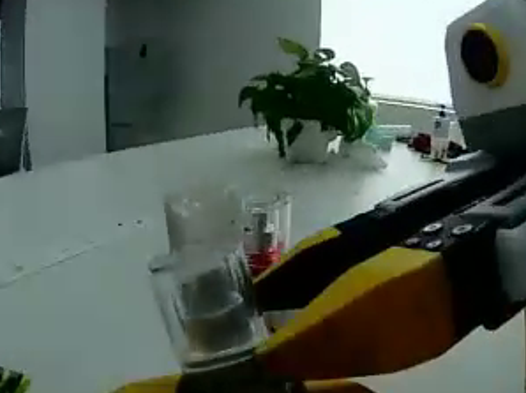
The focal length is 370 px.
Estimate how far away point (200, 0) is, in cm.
283.9
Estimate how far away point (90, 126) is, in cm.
281.9
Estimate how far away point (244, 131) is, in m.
1.60
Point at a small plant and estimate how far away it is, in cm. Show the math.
Pixel: (327, 92)
Edge pixels: (268, 74), (358, 140)
Span in the image = sqrt((358 - 268)**2 + (140 - 74)**2) = 112 px
Real span ~ 32.8 cm
Distance from the camera = focal length * real span / span in the image = 370 * 32.8 / 112 = 108.4 cm
